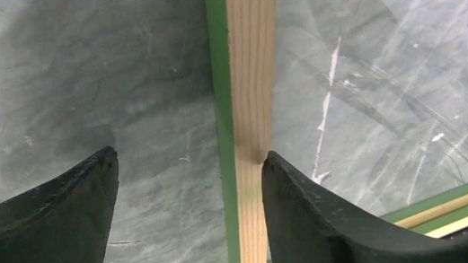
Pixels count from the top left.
Is the pointing axis of your fingers within 0.01m of the wooden strip at (250, 124)? (yes/no)
No.

How far in front of the tool tip does the wooden strip at (250, 124) sit along the gripper's pointing direction, ignoring sideways offset (m)?
0.008

